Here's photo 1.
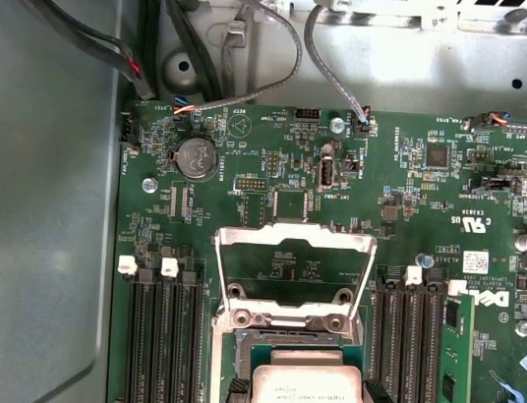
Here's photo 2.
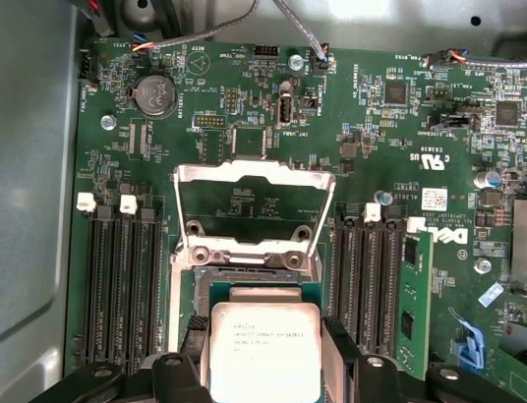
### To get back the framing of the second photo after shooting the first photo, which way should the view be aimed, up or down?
down

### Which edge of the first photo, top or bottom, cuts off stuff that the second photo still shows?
bottom

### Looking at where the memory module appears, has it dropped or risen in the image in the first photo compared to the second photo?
dropped

